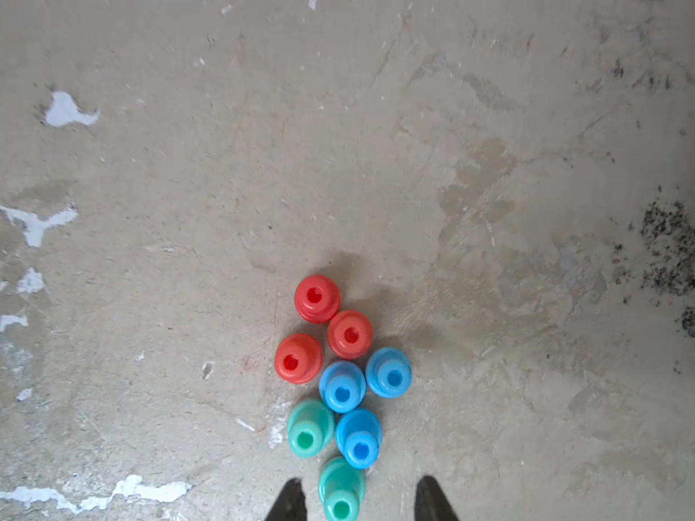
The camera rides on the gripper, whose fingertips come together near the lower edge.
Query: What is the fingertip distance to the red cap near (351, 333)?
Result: around 0.101 meters
